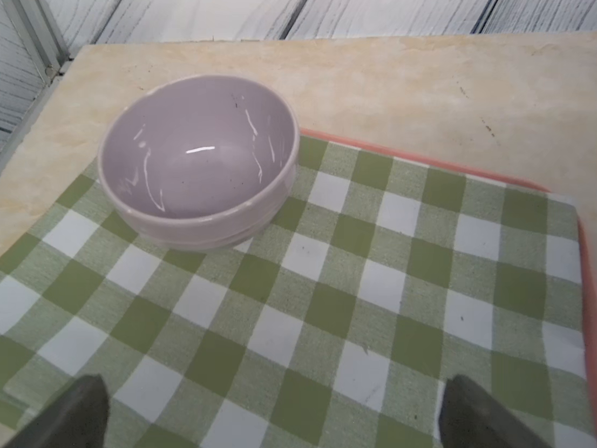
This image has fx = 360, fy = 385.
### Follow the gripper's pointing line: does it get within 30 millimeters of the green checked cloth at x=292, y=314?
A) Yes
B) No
B) No

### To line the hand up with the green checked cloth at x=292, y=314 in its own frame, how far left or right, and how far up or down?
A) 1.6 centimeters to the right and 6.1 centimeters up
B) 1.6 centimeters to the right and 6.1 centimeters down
B) 1.6 centimeters to the right and 6.1 centimeters down

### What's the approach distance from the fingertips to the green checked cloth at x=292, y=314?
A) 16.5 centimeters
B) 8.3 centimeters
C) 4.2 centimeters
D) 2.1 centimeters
B) 8.3 centimeters

